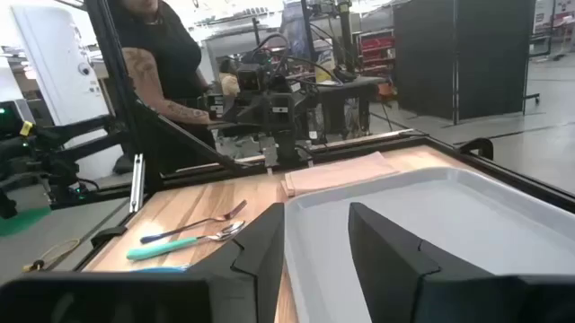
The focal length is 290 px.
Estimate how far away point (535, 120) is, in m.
3.426
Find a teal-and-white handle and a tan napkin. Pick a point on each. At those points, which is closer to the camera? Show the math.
Teal-and-white handle: at (138, 254), depth ≈ 46.9 cm
Tan napkin: at (358, 170), depth ≈ 68.9 cm
Compare the depths: 46.9 < 68.9
Closer to the camera: teal-and-white handle
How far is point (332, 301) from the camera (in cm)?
32.2
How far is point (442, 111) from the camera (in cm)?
402.5
